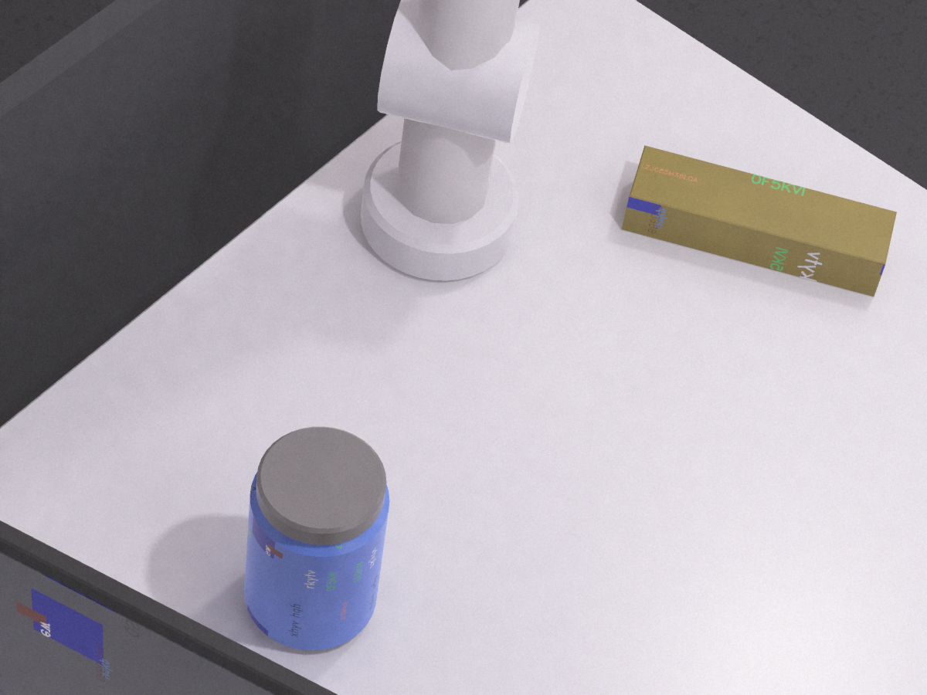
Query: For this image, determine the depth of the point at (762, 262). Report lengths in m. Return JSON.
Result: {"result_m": 1.71}
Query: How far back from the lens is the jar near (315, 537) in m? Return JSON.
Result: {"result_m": 1.42}
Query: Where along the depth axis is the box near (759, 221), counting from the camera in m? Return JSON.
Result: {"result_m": 1.69}
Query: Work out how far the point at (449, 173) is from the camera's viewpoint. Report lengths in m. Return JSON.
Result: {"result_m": 1.63}
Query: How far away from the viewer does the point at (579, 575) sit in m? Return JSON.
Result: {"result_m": 1.56}
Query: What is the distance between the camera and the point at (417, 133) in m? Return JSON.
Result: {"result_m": 1.61}
